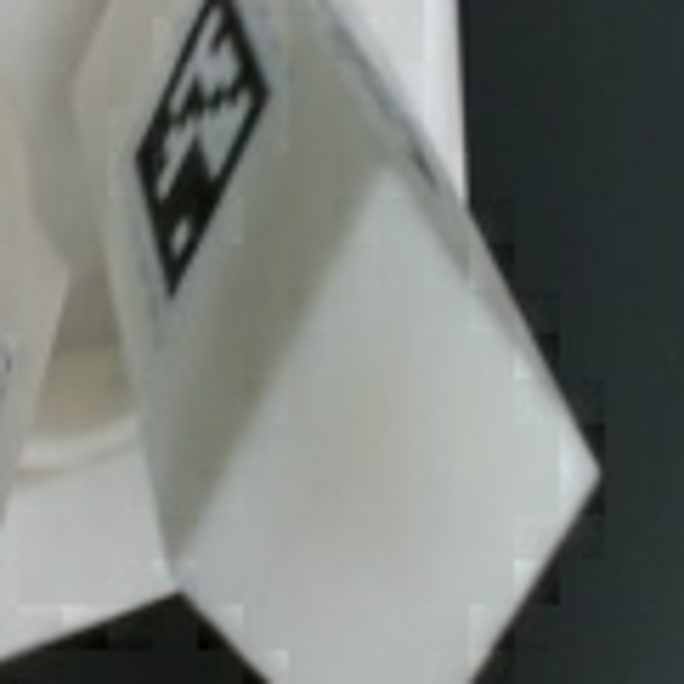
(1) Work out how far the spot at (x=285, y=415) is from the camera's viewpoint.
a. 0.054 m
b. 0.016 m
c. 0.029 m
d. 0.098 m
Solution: d
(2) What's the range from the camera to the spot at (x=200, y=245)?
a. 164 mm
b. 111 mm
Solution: b
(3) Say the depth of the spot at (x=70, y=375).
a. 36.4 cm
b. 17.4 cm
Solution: b
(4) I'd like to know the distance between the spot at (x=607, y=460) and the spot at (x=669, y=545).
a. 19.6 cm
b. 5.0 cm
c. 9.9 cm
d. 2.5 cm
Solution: d
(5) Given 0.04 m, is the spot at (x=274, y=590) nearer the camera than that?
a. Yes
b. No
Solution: b
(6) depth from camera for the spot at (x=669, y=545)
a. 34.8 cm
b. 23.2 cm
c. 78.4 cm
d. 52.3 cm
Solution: b
